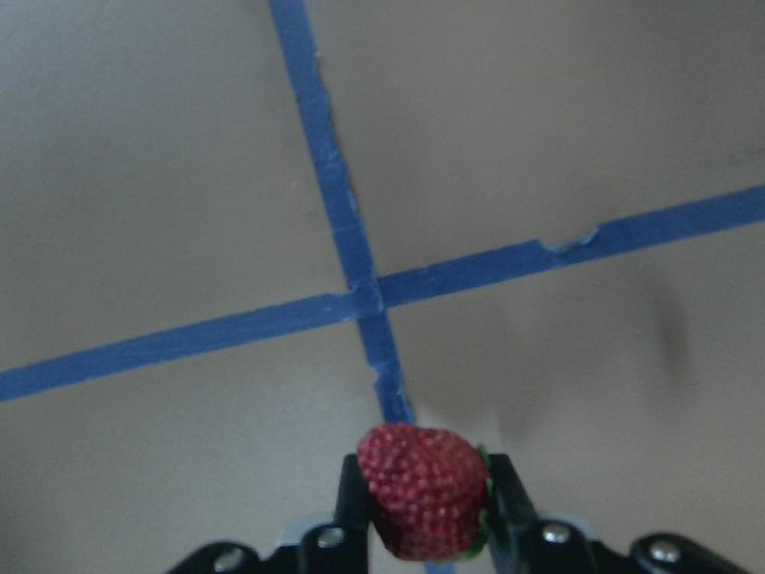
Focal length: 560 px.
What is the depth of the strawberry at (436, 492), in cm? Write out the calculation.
Real size ≈ 2.9 cm
Edge pixels: (371, 492), (487, 492)
Size in pixels = 487 − 371 = 116 px
Depth = focal length × real size ÷ size in pixels = 560 × 2.9 ÷ 116 = 14.0 cm
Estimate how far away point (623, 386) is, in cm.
16.6
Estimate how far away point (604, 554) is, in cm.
11.2
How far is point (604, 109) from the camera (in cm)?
15.4
